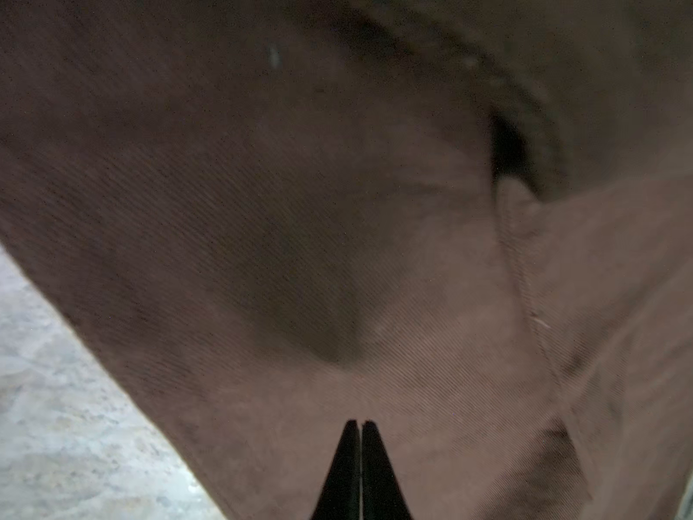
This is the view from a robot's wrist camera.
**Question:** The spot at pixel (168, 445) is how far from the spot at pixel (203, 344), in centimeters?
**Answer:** roughly 4.0cm

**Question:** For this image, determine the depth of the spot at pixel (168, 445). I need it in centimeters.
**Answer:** roughly 9.9cm

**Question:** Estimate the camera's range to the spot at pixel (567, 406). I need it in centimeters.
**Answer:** roughly 14.1cm

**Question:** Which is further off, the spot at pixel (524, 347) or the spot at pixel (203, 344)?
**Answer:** the spot at pixel (524, 347)

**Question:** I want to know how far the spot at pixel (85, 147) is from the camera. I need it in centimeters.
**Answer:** roughly 6.6cm

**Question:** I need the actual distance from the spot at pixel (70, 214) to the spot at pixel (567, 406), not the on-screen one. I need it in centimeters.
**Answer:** roughly 20.5cm

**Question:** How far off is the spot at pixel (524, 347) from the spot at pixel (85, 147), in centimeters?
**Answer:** roughly 16.3cm

